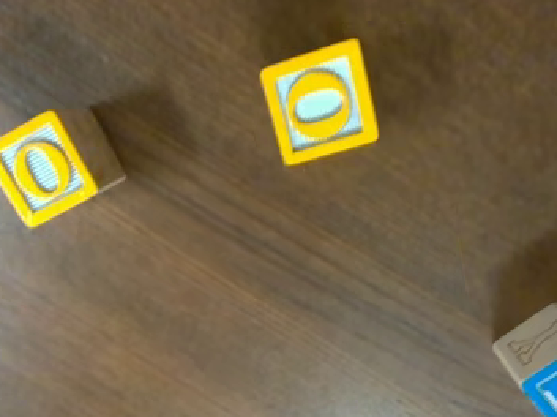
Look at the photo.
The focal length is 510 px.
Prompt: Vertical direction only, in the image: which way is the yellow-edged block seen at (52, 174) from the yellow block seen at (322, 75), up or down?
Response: down

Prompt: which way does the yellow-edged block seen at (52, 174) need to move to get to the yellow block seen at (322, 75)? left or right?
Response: right

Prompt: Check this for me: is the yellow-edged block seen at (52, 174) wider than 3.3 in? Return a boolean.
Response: False

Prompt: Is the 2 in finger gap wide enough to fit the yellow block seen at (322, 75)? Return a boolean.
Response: True

